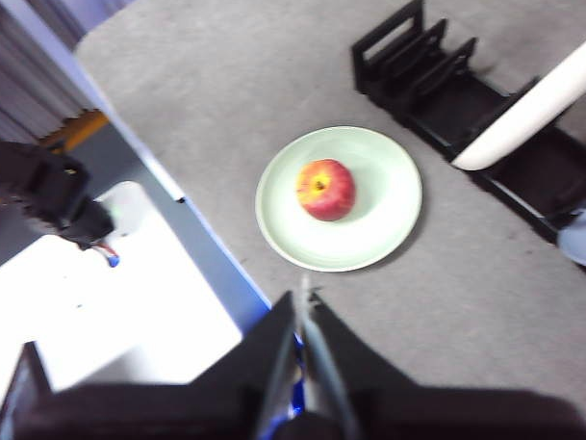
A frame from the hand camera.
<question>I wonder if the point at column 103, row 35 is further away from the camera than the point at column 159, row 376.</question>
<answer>yes</answer>
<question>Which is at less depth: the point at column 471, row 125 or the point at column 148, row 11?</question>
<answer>the point at column 471, row 125</answer>
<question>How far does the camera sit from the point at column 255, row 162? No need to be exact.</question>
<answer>about 60 centimetres</answer>
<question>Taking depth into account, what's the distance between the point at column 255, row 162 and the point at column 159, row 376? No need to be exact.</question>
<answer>about 30 centimetres</answer>
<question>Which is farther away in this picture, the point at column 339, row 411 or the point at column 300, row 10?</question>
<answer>the point at column 300, row 10</answer>
